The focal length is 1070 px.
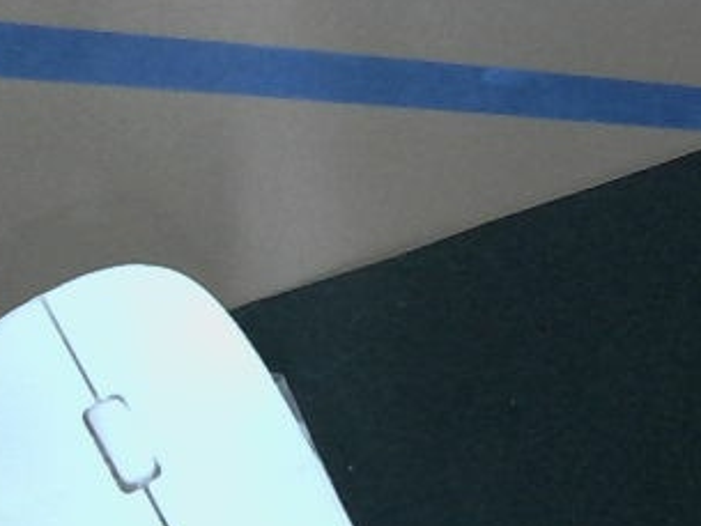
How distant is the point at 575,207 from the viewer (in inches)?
9.29

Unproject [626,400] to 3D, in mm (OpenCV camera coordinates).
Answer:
(62, 31, 245)

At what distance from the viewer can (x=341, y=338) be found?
0.217 meters

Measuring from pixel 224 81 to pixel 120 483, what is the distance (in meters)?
0.077

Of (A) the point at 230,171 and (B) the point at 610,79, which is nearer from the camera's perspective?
(A) the point at 230,171

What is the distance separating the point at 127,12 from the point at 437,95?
0.218ft

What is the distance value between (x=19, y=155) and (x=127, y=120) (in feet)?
0.068

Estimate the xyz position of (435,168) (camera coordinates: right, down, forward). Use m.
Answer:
(0.018, -0.020, 0.223)

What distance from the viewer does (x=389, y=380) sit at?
0.728 ft

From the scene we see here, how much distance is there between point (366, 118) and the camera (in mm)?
216

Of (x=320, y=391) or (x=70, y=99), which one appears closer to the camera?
(x=70, y=99)

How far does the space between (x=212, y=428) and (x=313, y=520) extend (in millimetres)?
25

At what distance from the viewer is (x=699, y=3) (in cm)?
24.5

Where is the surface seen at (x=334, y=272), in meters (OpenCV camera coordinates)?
(-0.003, 0.002, 0.216)

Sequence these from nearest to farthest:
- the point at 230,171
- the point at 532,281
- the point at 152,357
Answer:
the point at 152,357
the point at 230,171
the point at 532,281

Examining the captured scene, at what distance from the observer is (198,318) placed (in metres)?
0.187

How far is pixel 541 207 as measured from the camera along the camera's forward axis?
23.3cm

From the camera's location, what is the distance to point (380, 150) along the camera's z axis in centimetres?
21.8

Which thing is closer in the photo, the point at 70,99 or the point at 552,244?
the point at 70,99

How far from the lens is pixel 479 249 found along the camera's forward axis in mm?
228

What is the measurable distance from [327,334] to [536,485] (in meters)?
0.060

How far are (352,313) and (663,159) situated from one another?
0.083m

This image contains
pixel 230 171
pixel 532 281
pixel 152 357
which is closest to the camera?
pixel 152 357
